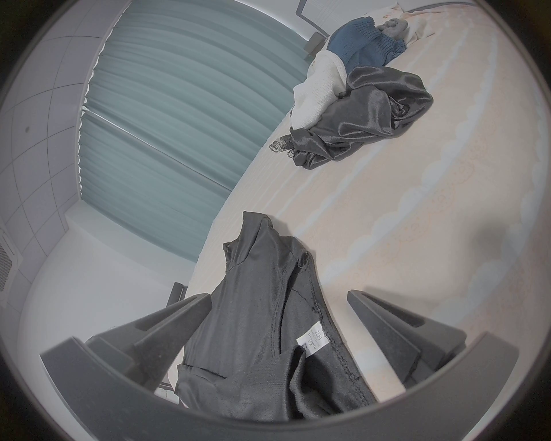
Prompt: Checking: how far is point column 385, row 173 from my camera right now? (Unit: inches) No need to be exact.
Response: 5 inches

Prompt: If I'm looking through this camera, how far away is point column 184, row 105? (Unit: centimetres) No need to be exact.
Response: 106 centimetres

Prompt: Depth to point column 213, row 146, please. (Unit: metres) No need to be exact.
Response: 1.36 metres

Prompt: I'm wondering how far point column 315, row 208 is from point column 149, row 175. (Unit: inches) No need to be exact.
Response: 82 inches

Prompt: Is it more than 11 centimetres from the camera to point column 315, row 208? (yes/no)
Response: yes

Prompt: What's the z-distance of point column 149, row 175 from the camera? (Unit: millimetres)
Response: 1436 millimetres

